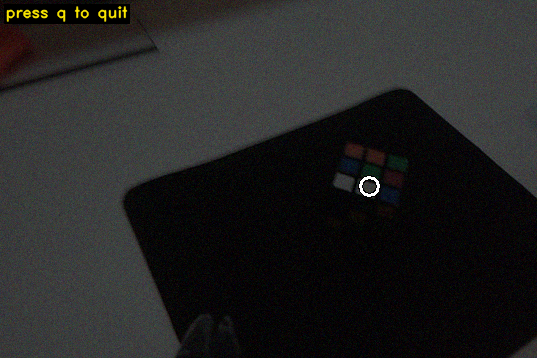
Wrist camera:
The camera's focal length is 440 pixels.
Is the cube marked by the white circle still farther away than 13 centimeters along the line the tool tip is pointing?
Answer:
yes
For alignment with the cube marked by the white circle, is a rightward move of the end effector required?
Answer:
yes
